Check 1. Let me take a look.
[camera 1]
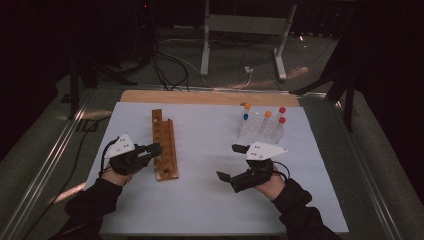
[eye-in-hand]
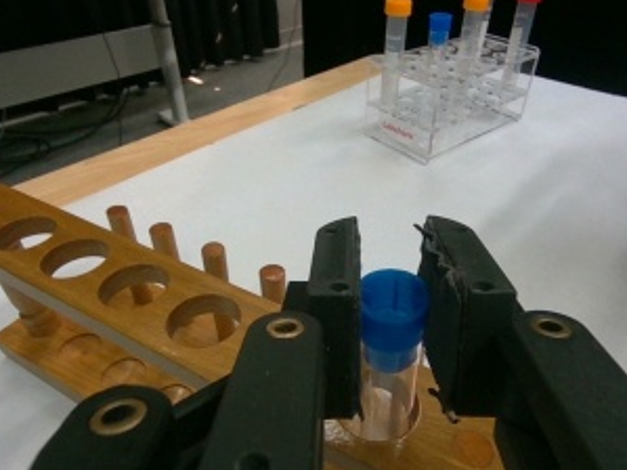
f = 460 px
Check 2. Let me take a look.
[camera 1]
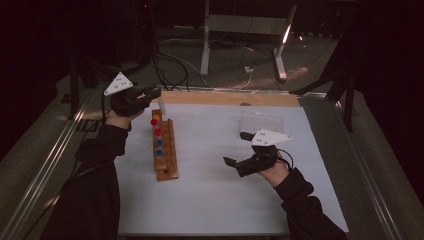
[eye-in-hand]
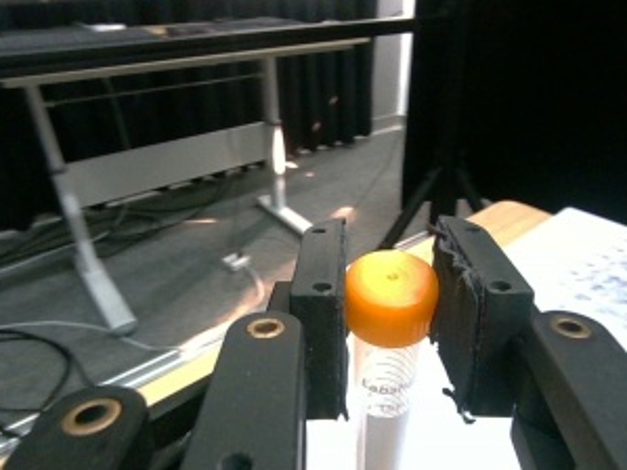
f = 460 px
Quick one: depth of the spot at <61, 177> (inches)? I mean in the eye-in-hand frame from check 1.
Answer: 16.9 in
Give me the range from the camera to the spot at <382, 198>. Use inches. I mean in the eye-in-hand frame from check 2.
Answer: 83.2 in
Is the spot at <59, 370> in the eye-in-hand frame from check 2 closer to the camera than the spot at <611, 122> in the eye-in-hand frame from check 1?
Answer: no
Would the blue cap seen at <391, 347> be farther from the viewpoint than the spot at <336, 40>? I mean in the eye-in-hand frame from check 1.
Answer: no
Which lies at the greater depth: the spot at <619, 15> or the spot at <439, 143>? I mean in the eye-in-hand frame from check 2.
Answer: the spot at <439, 143>
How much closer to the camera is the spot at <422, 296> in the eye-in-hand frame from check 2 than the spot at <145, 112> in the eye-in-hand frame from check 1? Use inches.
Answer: 76.9 in
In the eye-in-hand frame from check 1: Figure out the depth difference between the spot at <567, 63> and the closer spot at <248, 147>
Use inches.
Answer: 21.8 in
